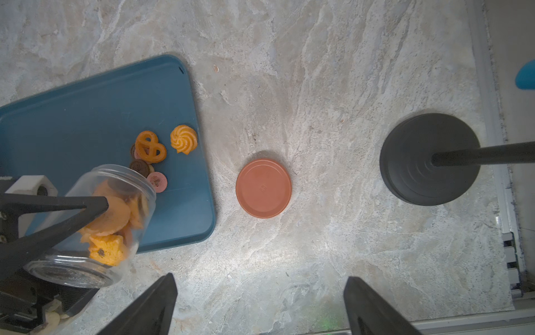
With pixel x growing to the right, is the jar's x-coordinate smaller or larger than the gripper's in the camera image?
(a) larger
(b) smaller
b
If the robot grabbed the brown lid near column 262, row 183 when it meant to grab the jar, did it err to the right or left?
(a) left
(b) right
b
